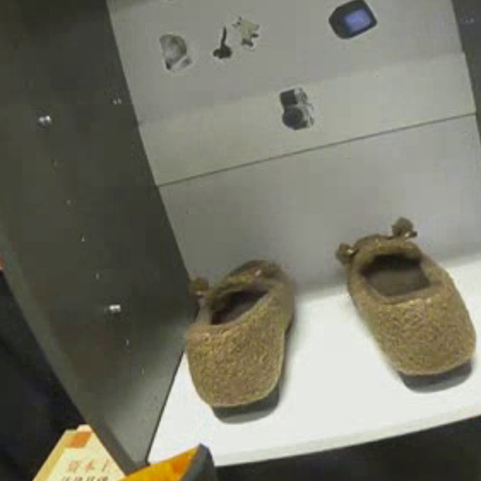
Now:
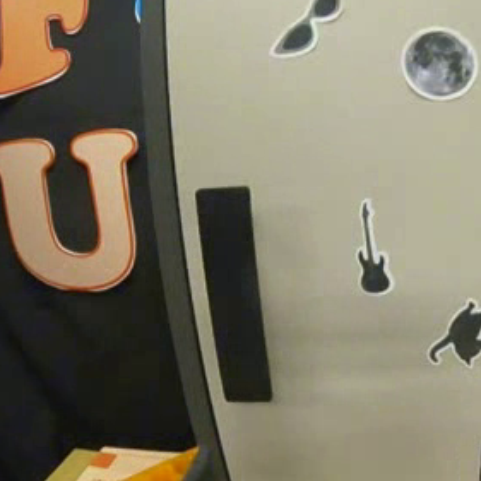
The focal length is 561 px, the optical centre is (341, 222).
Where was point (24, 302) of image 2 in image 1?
out of view
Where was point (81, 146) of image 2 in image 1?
hidden
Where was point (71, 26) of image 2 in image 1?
out of view
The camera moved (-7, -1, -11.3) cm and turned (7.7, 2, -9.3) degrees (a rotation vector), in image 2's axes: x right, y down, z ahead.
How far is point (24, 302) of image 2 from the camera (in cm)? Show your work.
Same point in image 1: out of view, so can't triangulate
Estimated depth ≈ 81.2 cm
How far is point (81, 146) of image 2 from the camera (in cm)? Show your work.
Same point in image 1: hidden, so can't triangulate
Estimated depth ≈ 76.0 cm
